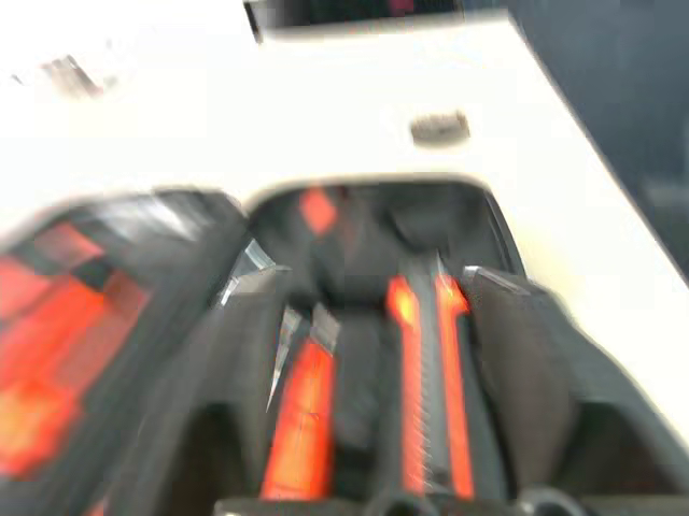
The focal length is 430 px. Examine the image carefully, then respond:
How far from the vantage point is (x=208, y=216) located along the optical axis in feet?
0.807

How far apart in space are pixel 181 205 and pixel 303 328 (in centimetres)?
13.1

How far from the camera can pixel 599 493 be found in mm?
69

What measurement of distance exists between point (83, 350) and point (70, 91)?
535 mm

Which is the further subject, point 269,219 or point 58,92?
point 58,92

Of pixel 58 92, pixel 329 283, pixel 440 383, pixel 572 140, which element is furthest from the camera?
pixel 58 92

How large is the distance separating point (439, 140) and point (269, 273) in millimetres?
273

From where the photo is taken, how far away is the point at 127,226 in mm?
248

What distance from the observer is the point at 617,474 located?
0.067 m

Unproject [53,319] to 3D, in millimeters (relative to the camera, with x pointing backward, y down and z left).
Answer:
(-189, 27, 129)

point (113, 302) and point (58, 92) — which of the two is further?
point (58, 92)

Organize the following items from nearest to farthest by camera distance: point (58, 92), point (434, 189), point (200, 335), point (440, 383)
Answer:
point (200, 335), point (440, 383), point (434, 189), point (58, 92)

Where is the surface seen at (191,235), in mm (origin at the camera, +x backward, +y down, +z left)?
(-234, -13, 83)

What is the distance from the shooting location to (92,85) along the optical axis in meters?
0.620

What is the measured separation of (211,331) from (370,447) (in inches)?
3.28

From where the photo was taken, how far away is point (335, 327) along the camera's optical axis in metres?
0.173

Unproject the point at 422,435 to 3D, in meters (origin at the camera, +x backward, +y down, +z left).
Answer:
(-0.125, 0.052, -0.024)

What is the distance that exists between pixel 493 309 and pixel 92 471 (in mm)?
128

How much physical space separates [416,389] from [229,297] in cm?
8.1

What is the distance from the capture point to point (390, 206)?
0.237m

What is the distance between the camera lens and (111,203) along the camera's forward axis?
10.49 inches

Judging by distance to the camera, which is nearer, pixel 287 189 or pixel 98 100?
pixel 287 189

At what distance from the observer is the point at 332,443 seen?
0.135m
